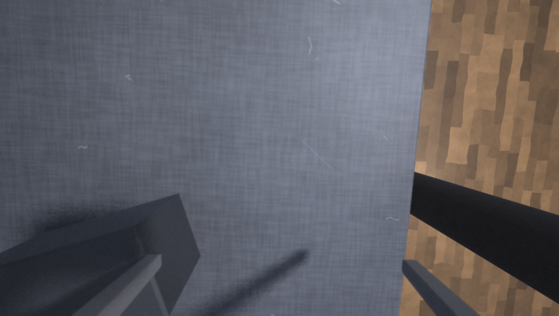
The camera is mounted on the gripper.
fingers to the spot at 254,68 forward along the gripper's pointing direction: 0.052 m.
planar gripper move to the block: Left 0.069 m / up 0.002 m.
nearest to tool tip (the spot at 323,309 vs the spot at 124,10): The spot at 323,309.
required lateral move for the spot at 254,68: Left.
